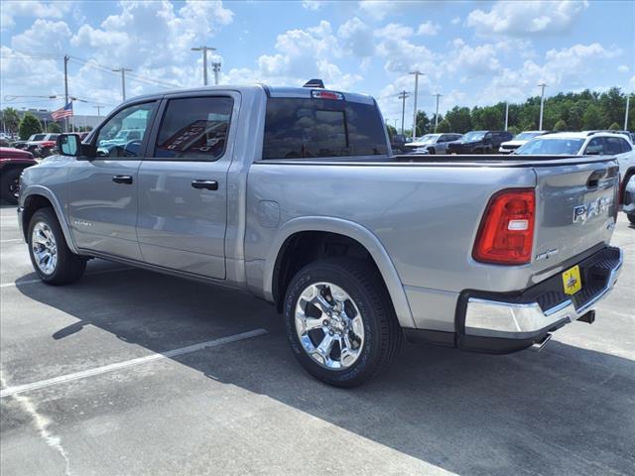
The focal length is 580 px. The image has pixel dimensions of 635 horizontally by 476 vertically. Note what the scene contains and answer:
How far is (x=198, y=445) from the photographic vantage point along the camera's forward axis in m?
2.94

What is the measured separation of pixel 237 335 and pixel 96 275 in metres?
2.74

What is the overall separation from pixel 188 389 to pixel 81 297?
8.42ft

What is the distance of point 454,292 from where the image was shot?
297 centimetres

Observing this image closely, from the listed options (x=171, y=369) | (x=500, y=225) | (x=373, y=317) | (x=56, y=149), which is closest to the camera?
(x=500, y=225)

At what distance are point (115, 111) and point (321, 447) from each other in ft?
12.0

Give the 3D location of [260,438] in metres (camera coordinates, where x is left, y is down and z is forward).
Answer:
(0.30, 1.04, 3.02)

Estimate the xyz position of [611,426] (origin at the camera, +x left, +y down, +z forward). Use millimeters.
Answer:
(-1582, 1017, 3127)

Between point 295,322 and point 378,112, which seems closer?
point 295,322

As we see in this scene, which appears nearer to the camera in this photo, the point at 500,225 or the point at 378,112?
the point at 500,225

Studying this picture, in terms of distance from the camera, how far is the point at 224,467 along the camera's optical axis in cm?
275

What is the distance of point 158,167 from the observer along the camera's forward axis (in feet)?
14.8

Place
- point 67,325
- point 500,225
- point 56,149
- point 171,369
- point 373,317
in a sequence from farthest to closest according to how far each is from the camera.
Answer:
point 56,149 > point 67,325 > point 171,369 > point 373,317 > point 500,225

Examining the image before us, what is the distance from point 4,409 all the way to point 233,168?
2.01 m

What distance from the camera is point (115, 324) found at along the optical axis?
483cm

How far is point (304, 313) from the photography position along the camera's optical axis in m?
3.70

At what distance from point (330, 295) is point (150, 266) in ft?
6.34

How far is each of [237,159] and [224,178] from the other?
0.52ft

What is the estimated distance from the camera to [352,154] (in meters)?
4.75

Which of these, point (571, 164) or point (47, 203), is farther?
point (47, 203)

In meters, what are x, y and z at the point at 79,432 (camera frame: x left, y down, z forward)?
(1.26, 1.03, 3.07)

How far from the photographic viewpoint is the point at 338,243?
3754mm

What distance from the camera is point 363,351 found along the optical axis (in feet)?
11.2
